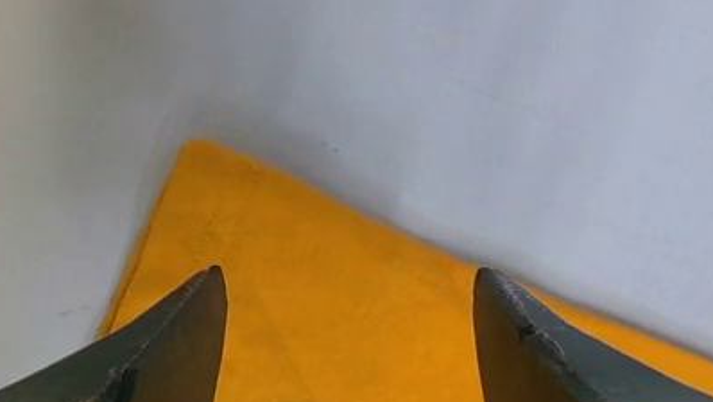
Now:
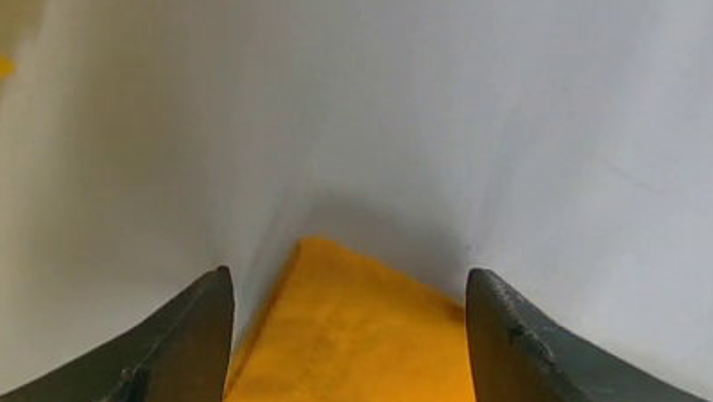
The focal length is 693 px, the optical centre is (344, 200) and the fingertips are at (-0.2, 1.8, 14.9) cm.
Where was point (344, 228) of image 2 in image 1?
[224, 131]
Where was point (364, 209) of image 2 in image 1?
[240, 113]
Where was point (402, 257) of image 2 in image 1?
[272, 152]
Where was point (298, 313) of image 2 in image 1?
[184, 207]
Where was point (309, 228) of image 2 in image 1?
[192, 131]
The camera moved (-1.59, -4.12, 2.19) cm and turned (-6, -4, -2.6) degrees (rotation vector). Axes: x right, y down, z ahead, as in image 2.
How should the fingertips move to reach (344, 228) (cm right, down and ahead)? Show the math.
In image 1: (224, 131)
Lens distortion: small
With the camera's turn undone = (224, 131) rotated by (6, 4, 2.6) degrees = (277, 53)
Disparity in y = 53 − 228 = -175 px
Pixels from centre = 53 − 200 = -147 px
Depth = (focal length × move down − pixels from centre × move ahead) / disparity = (693 × (-4.12) − (-147) × 2.19) / (-175) = (-2855.16 − (-321.93)) / (-175) = -2533.23 / (-175) = 14.5 cm
Right of the camera = (x − centre x) × depth / focal length = (344 − 344) × 14.5 / 693 = 0.0 cm
Down from the camera = (y − centre y) × depth / focal length = (228 − 200) × 14.5 / 693 = 0.6 cm
Offset = (right, down, depth) − fingertips = (0.0, 0.6, 14.5) − (-0.2, 1.8, 14.9) = (0.2, -1.2, -0.4) cm
Between the fingers? maybe
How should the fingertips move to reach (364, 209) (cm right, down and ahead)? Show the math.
In image 1: (240, 113)
Lens distortion: small
With the camera's turn undone = (240, 113) rotated by (6, 4, 2.6) degrees = (293, 35)
Disparity in y = 35 − 209 = -174 px
Pixels from centre = 35 − 200 = -165 px
Depth = (focal length × move down − pixels from centre × move ahead) / disparity = (693 × (-4.12) − (-165) × 2.19) / (-174) = (-2855.16 − (-361.35)) / (-174) = -2493.81 / (-174) = 14.3 cm
Right of the camera = (x − centre x) × depth / focal length = (364 − 344) × 14.3 / 693 = 0.4 cm
Down from the camera = (y − centre y) × depth / focal length = (209 − 200) × 14.3 / 693 = 0.2 cm
Offset = (right, down, depth) − fingertips = (0.4, 0.2, 14.3) − (-0.2, 1.8, 14.9) = (0.6, -1.6, -0.6) cm
Between the fingers? maybe
